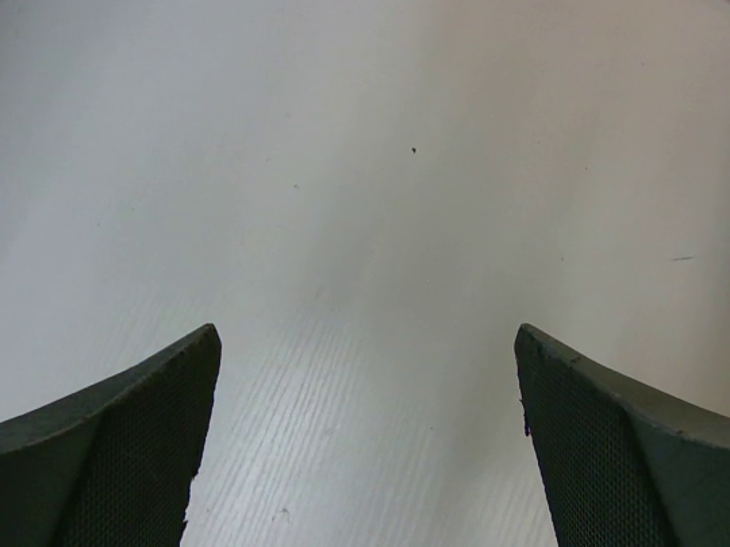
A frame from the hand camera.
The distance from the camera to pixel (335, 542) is 280 millimeters.
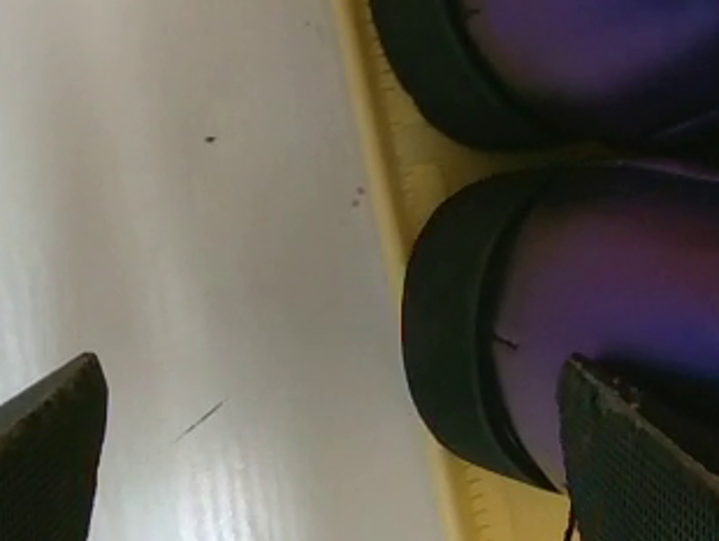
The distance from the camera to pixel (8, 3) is 185 millimeters.
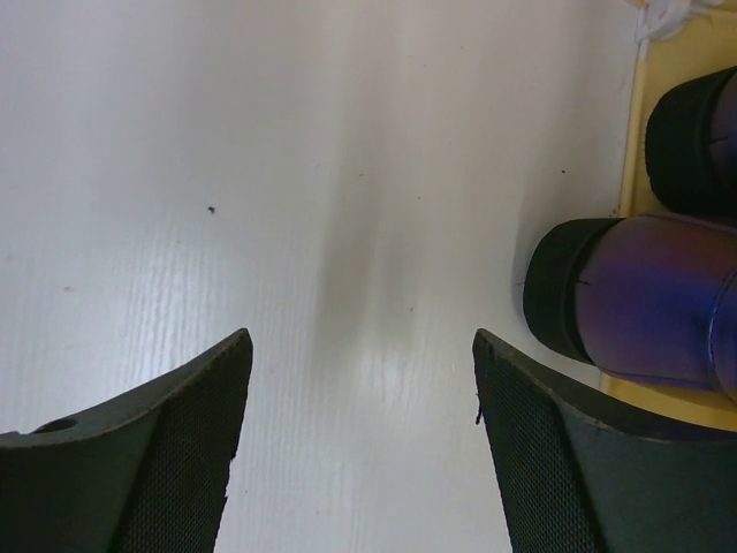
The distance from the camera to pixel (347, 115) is 223 millimeters.
